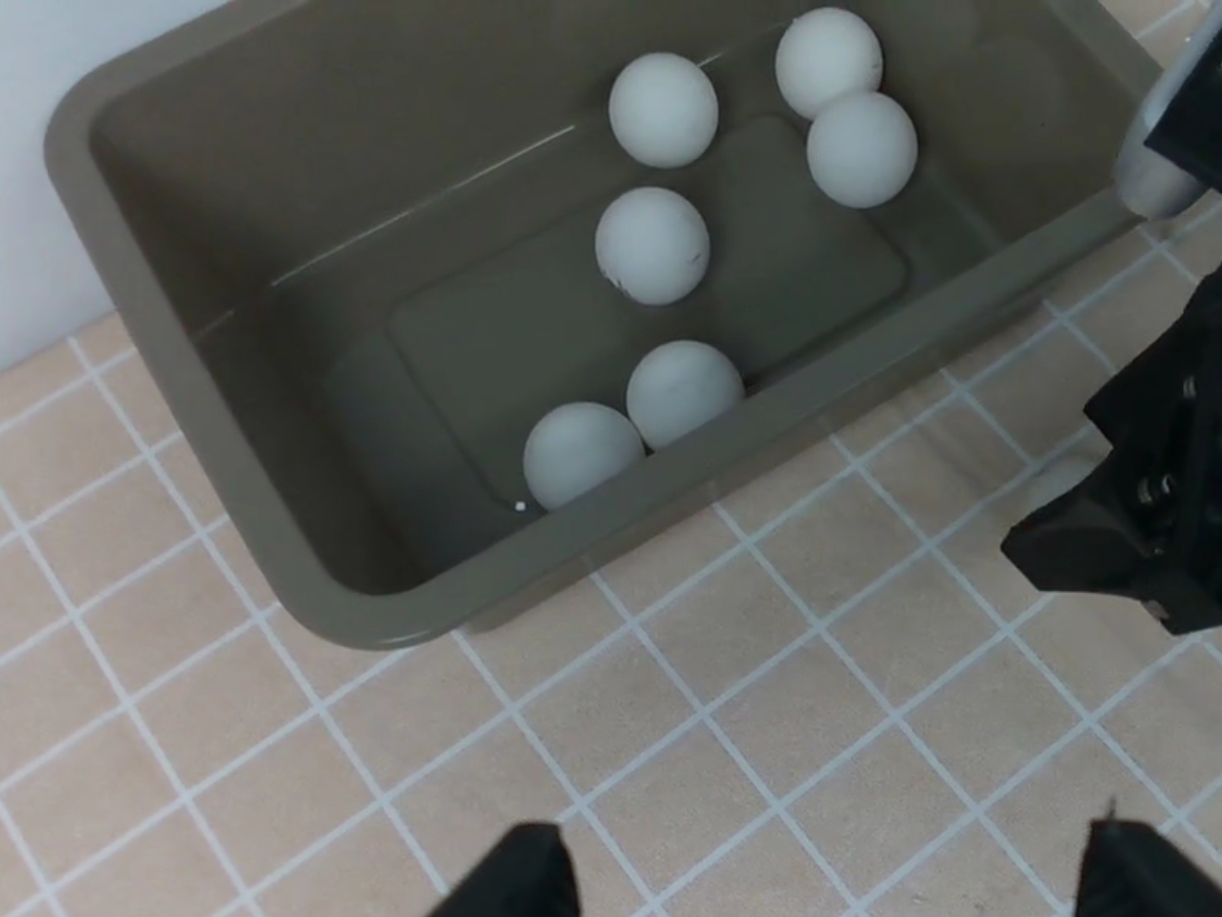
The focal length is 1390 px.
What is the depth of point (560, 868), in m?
0.109
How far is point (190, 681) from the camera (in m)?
0.455
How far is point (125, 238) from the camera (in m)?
0.415
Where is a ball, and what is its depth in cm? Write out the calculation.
Pixel: (654, 249)
Edge pixels: (611, 204), (695, 288)
Apparent size = √((695 − 611)² + (288 − 204)²) = 119 px
True size ≈ 4.0 cm
Depth = focal length × true size / apparent size = 1390 × 4.0 / 119 = 46.7 cm
